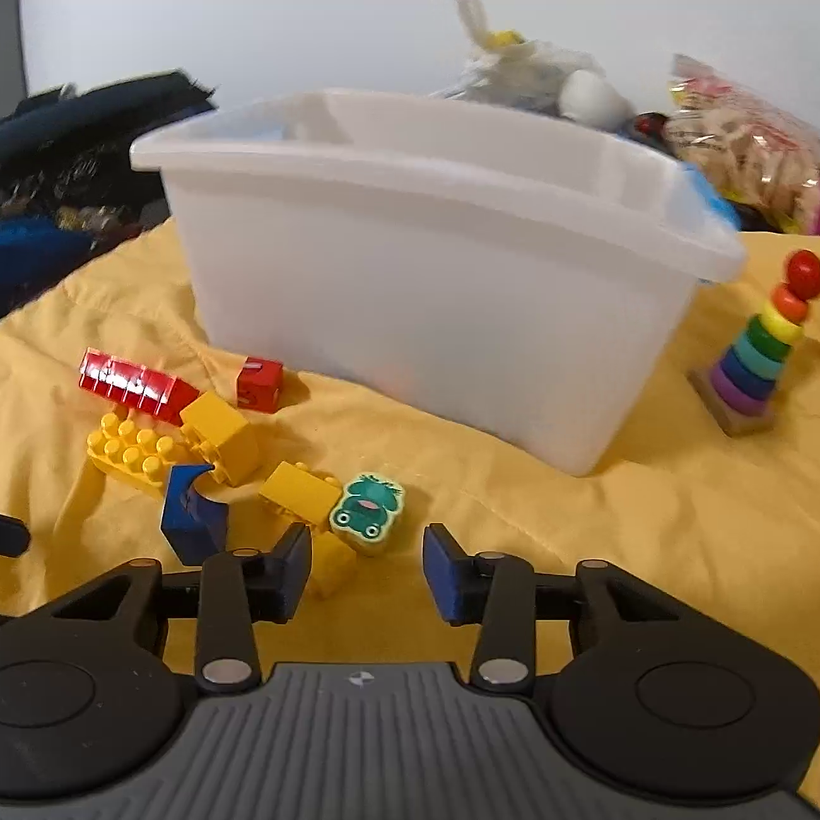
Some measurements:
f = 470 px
From the camera's view, which side of the rainbow stacking toy faces away from the small yellow block at (x=214, y=428), right or left, so a sideways reach there won't hit the small yellow block at (x=214, y=428)?
right
Sliding the small yellow block at (x=214, y=428) straight sideways in the image until it meets the rainbow stacking toy, which direction would it travel: right or left?
right
